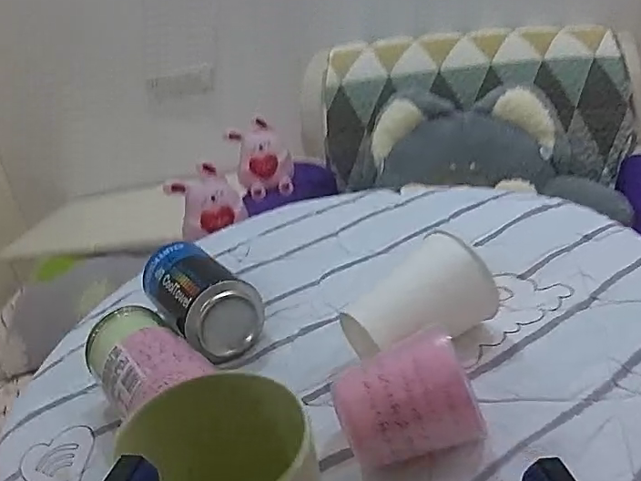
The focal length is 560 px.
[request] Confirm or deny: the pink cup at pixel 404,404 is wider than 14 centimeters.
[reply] Nope
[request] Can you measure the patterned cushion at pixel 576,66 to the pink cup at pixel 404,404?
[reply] Around 100.5 centimeters
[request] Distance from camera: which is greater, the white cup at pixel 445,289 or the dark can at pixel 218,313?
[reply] The dark can
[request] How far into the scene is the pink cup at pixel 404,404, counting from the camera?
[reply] Around 27.3 centimeters
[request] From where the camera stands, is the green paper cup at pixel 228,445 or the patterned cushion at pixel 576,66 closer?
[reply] The green paper cup
